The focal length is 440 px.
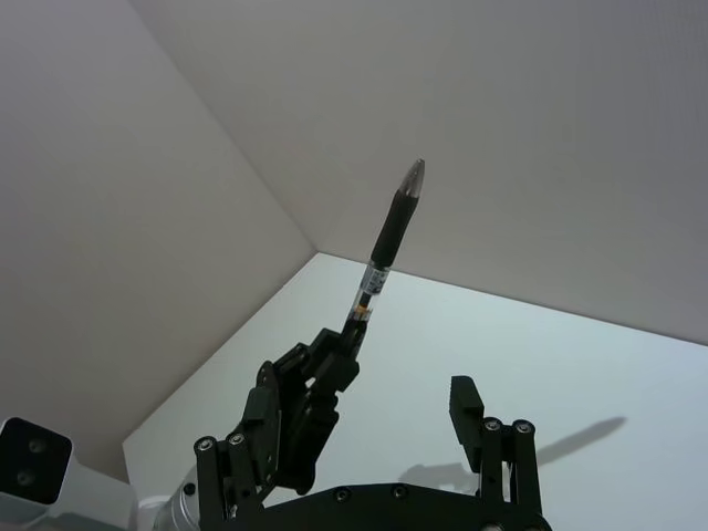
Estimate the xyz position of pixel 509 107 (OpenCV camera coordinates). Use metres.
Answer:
(0.118, -0.118, 0.324)

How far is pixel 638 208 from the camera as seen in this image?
31.0 centimetres

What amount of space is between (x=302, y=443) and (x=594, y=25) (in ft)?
0.93

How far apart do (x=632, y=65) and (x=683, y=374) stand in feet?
0.84

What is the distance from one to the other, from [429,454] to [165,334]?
529 millimetres

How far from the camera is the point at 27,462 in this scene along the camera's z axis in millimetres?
224

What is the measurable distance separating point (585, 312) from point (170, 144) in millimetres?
649

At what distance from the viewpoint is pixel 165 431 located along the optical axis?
0.70 metres

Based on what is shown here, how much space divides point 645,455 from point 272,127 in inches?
22.51

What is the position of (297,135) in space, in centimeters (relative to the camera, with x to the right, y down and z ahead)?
(-7.4, -17.9, 59.9)

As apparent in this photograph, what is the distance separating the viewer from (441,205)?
481 mm

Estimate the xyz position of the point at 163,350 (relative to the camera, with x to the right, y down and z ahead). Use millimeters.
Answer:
(-330, 148, 762)

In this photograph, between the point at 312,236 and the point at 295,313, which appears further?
the point at 312,236

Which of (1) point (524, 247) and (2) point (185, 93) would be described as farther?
(2) point (185, 93)

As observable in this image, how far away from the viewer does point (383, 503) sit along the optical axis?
0.355ft

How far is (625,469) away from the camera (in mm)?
329

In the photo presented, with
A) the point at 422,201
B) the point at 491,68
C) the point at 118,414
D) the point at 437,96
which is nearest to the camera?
the point at 491,68

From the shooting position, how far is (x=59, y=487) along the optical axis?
0.23 m

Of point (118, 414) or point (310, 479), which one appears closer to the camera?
point (310, 479)

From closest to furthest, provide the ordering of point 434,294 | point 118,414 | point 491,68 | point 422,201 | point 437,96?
1. point 491,68
2. point 437,96
3. point 422,201
4. point 434,294
5. point 118,414

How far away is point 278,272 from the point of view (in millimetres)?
861

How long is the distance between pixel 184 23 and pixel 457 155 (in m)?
0.44

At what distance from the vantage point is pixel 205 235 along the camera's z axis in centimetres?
77.0
